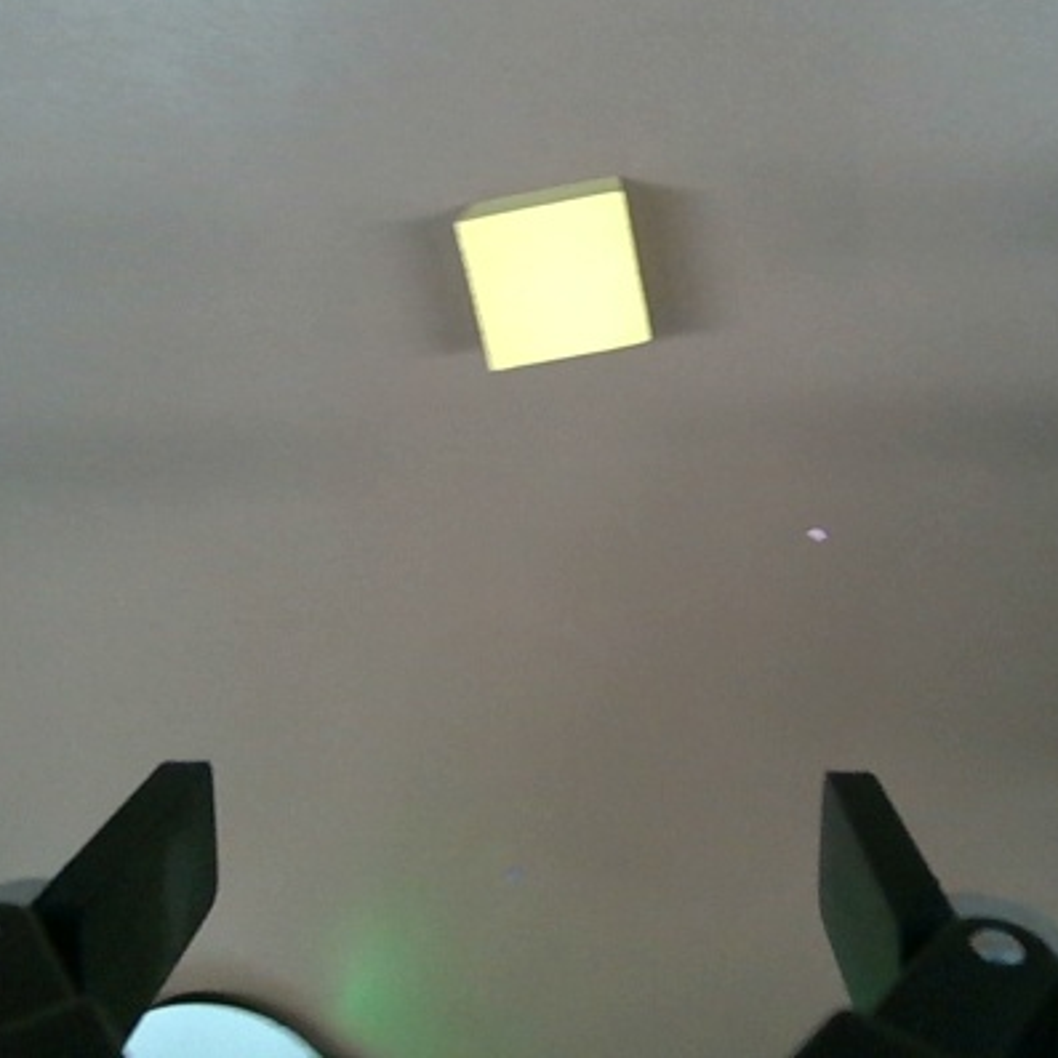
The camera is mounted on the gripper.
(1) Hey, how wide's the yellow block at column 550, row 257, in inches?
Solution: Approximately 2.5 in.
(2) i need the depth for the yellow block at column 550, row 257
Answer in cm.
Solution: Looks like 39.5 cm.
